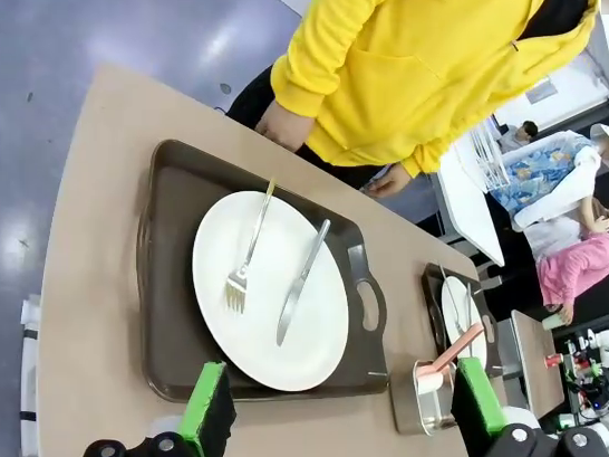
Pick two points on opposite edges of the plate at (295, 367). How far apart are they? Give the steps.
Physical span: about 25.2 cm
Edges: (227, 195), (312, 386)
Apparent span = sqrt((312 - 227)^2 + (386 - 195)^2) = 209 px
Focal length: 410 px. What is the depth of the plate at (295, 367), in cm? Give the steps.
Depth = focal length * physical span / apparent span = 410 * 25.2 / 209 = 49.4 cm
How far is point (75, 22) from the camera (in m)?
1.236
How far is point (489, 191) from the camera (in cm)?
217.5
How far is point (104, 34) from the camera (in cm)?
135.2
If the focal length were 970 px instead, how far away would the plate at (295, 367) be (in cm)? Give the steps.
Depth = focal length * physical span / apparent span = 970 * 25.2 / 209 = 117.0 cm
